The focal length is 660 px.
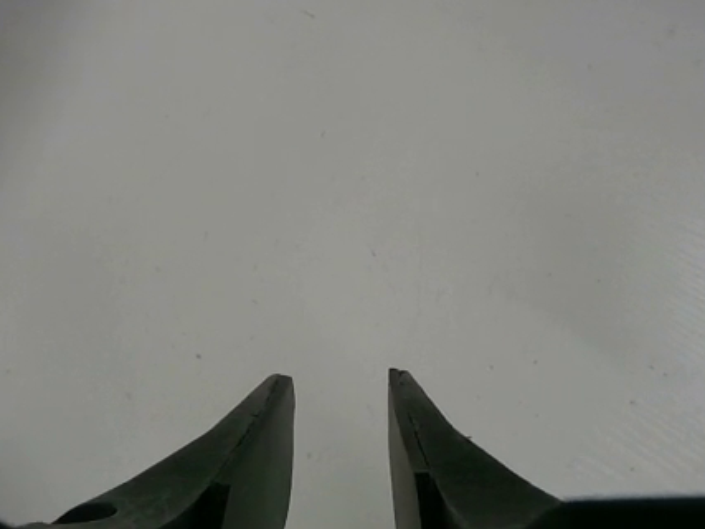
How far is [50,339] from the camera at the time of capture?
43.8cm

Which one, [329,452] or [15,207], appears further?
[15,207]

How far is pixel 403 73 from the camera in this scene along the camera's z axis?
365 millimetres

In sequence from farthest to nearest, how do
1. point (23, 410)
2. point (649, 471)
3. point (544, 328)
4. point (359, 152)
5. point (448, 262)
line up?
point (23, 410), point (359, 152), point (448, 262), point (544, 328), point (649, 471)

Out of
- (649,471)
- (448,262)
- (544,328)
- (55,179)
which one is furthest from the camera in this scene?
(55,179)

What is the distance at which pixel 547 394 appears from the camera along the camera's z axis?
29.5 centimetres

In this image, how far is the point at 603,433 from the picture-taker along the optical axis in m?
0.281

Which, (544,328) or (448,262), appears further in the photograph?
(448,262)

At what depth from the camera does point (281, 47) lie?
0.406 metres

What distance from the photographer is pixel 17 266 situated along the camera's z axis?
468 millimetres

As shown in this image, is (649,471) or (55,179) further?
(55,179)

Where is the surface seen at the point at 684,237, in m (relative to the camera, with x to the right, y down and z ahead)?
(0.146, -0.012, 0.285)

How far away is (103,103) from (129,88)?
0.025m

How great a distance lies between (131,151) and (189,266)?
0.100m

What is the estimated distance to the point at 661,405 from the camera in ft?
0.897

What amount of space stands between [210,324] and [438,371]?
142mm

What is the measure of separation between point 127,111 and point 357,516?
0.307m

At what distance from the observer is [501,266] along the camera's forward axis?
0.317 metres

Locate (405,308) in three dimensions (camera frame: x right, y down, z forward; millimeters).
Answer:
(27, 23, 334)

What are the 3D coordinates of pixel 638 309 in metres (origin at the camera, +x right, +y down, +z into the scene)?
(0.127, 0.020, 0.286)

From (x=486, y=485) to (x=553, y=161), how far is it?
260 mm

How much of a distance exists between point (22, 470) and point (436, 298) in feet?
0.992

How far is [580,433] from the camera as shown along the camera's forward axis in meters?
0.285
